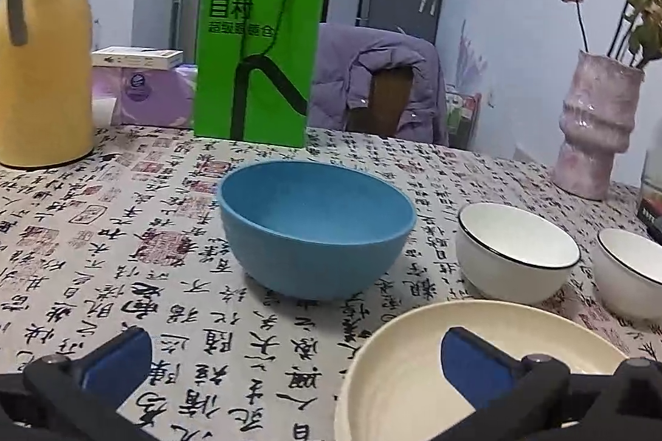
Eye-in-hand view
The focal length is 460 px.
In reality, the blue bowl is 126 millimeters wide.
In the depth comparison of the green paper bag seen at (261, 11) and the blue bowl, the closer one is the blue bowl.
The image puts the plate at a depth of 243 millimeters.
